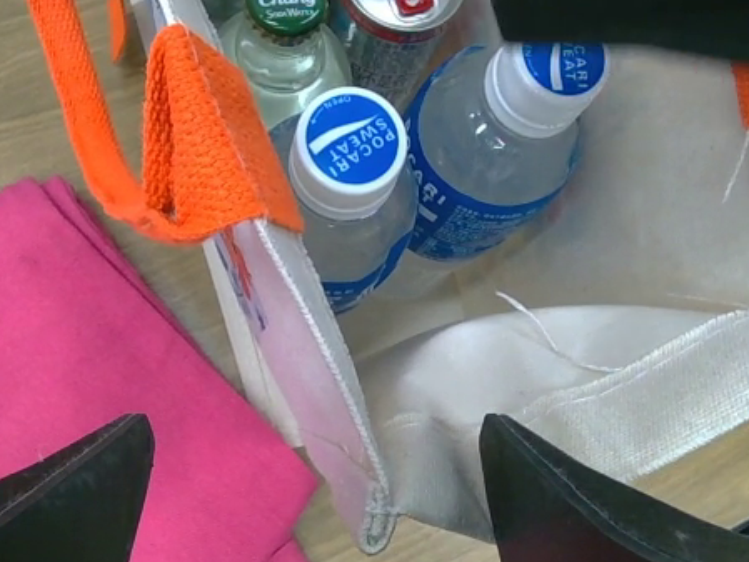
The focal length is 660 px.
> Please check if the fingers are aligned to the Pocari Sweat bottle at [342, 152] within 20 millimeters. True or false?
false
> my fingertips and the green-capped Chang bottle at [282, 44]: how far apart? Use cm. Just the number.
13.9
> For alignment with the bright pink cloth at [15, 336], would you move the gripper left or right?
left
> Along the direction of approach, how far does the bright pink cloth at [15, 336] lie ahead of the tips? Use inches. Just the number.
5.0
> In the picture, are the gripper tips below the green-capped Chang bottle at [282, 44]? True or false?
true
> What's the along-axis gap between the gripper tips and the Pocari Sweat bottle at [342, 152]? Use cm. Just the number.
6.5
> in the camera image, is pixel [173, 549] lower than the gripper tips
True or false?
true
